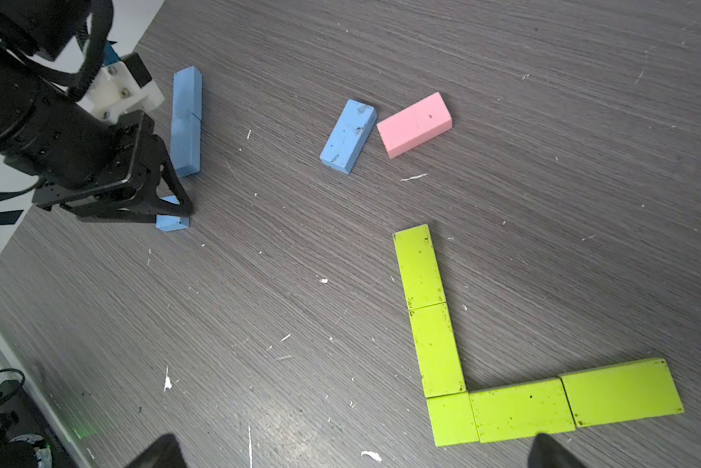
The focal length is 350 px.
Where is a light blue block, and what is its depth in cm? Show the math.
Position in the image: (355, 122)
Edge pixels: (332, 168), (365, 104)
Apparent size = √((365 − 332)² + (168 − 104)²) = 72 px
Real size ≈ 6.4 cm
Distance from the camera = focal length × real size / apparent size = 350 × 6.4 / 72 = 31.1 cm
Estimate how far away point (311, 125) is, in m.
0.364
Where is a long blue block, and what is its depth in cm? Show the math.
Position in the image: (186, 105)
Edge pixels: (184, 176), (188, 68)
Apparent size = √((188 − 184)² + (176 − 68)²) = 108 px
Real size ≈ 12.5 cm
Distance from the camera = focal length × real size / apparent size = 350 × 12.5 / 108 = 40.5 cm
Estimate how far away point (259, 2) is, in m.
0.433
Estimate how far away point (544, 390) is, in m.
0.234
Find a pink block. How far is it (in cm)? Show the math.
Position in the image: (422, 120)
Edge pixels: (383, 141), (447, 108)
Apparent size = √((447 − 383)² + (141 − 108)²) = 72 px
Real size ≈ 6.0 cm
Distance from the camera = focal length × real size / apparent size = 350 × 6.0 / 72 = 29.2 cm
